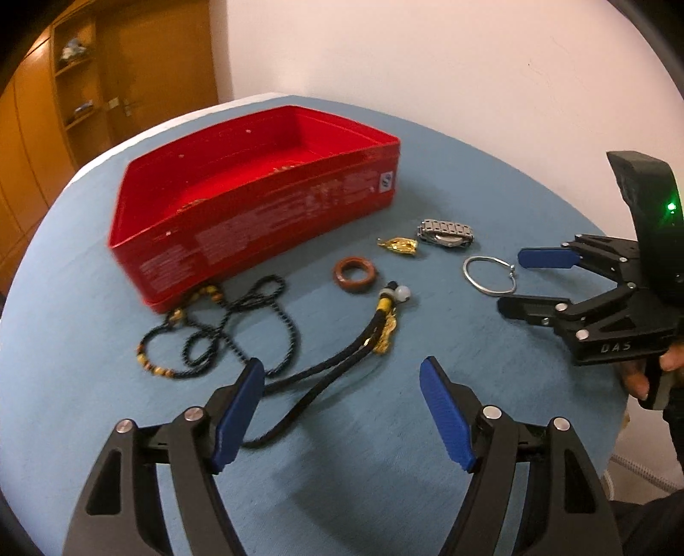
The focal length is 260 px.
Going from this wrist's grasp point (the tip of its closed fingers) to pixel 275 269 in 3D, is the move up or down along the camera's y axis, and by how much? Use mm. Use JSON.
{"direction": "up", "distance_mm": 50}

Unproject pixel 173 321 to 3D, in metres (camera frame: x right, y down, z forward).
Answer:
(-0.116, 0.021, 0.153)

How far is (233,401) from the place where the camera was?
0.078 meters

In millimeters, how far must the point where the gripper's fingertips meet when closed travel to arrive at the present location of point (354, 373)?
15

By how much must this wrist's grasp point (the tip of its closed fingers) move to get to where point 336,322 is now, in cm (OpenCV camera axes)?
(-0.3, -1.5, 2.9)

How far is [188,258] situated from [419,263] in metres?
0.166

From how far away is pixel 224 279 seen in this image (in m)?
0.180

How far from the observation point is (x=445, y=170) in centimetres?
31.8

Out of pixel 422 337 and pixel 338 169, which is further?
pixel 338 169

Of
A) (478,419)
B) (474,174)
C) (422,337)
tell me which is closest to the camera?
(478,419)

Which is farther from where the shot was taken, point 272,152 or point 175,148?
point 272,152

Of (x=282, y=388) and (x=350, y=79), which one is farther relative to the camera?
(x=350, y=79)

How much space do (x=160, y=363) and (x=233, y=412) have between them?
10.2 cm

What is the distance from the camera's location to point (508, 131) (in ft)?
1.267

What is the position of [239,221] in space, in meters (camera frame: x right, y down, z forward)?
(-0.067, -0.045, 0.159)

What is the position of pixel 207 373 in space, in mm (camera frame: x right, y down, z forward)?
(-79, 49, 134)

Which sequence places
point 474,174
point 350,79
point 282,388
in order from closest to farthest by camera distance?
point 282,388 → point 474,174 → point 350,79

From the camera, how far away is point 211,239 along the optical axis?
0.154 m

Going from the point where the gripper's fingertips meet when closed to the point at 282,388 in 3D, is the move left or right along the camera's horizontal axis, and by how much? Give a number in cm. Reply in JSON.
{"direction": "left", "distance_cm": 3.2}

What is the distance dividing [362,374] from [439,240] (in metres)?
0.130

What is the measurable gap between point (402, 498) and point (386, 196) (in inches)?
9.22

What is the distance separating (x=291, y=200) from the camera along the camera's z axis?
175 millimetres

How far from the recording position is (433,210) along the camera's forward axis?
0.801 feet

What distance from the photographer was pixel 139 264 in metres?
0.129

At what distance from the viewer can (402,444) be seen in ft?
0.371

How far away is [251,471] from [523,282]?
23.6 centimetres

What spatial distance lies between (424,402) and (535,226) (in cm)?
25.6
